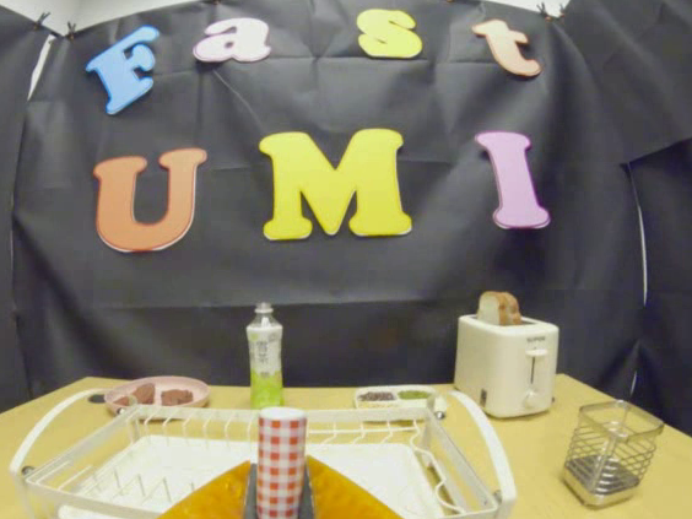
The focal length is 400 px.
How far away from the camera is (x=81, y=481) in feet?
0.895

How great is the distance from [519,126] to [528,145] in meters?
0.065

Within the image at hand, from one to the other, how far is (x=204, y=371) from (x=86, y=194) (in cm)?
62.2

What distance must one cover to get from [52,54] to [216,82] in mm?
659

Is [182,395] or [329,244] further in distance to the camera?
[329,244]

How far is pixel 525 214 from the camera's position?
3.065ft

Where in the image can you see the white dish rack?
[485,459]

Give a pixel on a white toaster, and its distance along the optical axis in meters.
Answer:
(507,363), 0.561 meters

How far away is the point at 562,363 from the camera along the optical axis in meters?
0.903

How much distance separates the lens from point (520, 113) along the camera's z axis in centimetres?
96.6

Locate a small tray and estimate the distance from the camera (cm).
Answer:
(395,396), 67.6 cm

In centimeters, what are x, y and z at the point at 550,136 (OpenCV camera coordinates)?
(58.6, -41.1, 95.4)

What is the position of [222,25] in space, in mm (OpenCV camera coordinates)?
(-322, -839, 953)

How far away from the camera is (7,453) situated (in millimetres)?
314

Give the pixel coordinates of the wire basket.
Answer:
(610, 453)

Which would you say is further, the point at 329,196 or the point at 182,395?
the point at 329,196

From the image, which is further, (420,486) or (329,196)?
(329,196)

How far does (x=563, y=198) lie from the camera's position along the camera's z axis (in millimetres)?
948

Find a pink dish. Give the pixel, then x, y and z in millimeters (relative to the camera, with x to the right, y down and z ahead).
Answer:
(160, 388), at (-367, 290, 685)

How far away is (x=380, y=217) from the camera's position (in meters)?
0.921

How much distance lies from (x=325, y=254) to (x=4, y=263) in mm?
838

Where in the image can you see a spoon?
[281,496]

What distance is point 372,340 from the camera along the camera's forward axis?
2.880 feet
